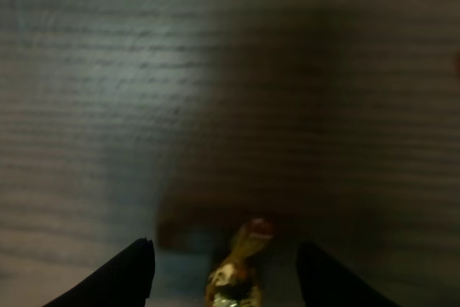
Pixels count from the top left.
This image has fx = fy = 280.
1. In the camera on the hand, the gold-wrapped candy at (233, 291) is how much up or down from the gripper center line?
Aligning the fingers with the gold-wrapped candy at (233, 291), as seen in the wrist camera, takes a vertical move of 0.011 m down.
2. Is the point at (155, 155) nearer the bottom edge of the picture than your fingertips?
No.
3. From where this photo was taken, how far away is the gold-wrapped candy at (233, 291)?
From the lens, the gold-wrapped candy at (233, 291) is about 0.095 m away.
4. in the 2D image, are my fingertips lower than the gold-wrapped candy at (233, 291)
No.
